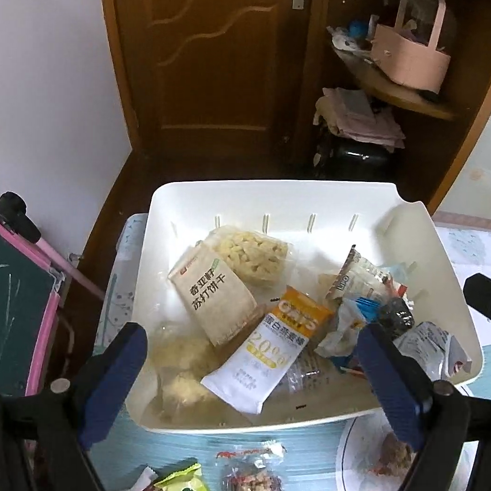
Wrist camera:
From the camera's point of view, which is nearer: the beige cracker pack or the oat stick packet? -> the oat stick packet
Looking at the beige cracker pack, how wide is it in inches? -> around 2.4 inches
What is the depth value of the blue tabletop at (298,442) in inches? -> around 9.1 inches
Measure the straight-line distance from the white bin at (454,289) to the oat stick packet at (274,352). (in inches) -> around 7.8 inches
